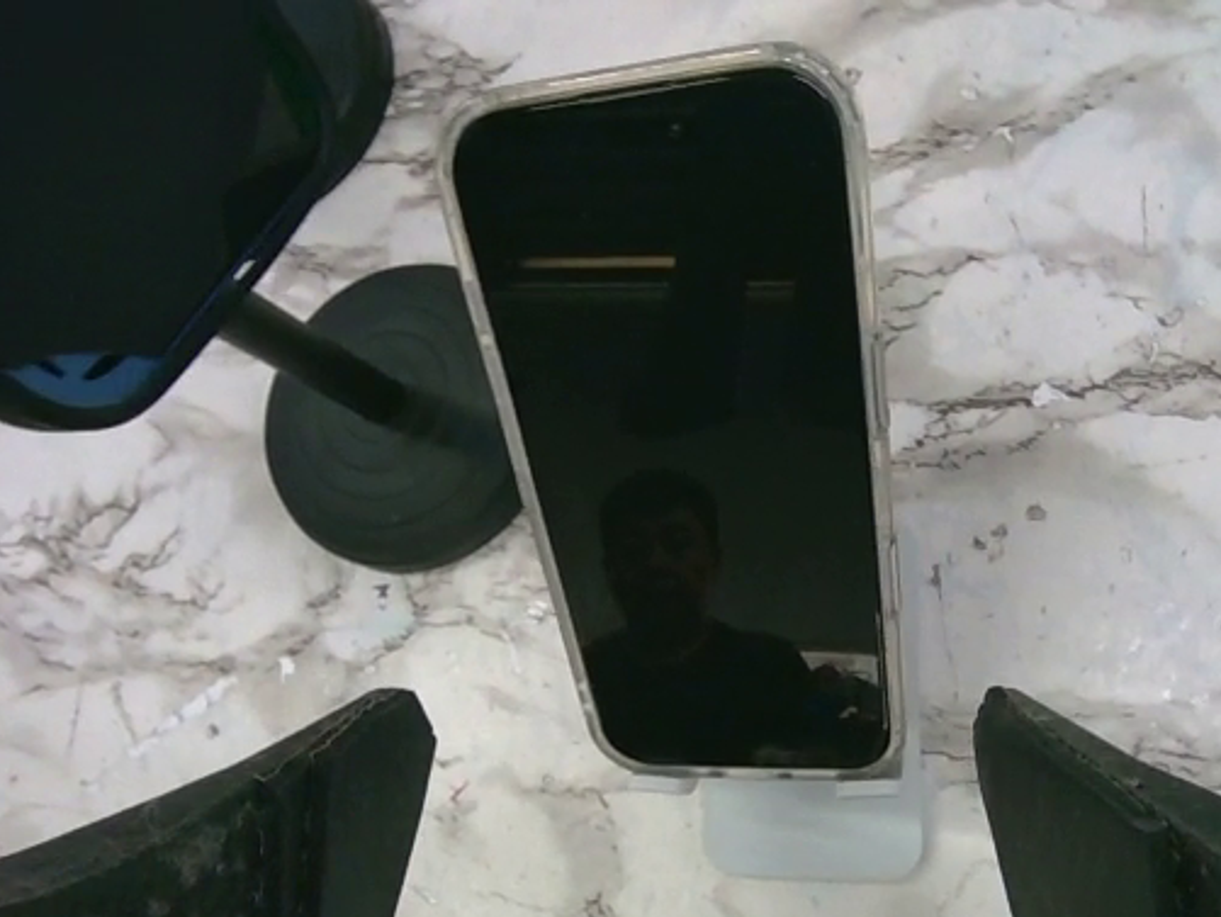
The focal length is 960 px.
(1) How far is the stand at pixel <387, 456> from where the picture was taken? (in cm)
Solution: Roughly 32.7 cm.
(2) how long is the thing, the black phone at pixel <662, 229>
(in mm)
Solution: I'd say 148 mm.
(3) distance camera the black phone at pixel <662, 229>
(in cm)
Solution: The depth is 16.6 cm.
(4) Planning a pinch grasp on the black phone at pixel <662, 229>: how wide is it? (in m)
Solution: 0.074 m wide.
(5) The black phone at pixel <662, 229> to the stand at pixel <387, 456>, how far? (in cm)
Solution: Around 19.4 cm, point to point.
